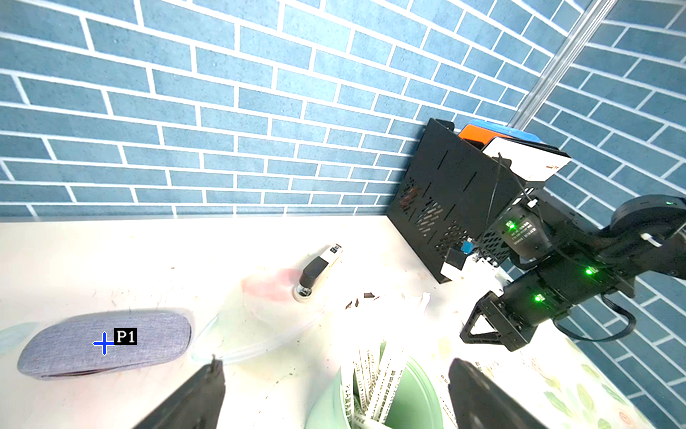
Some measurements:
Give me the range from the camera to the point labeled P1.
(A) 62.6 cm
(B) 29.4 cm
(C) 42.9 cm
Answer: B
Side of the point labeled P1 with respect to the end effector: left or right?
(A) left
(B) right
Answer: A
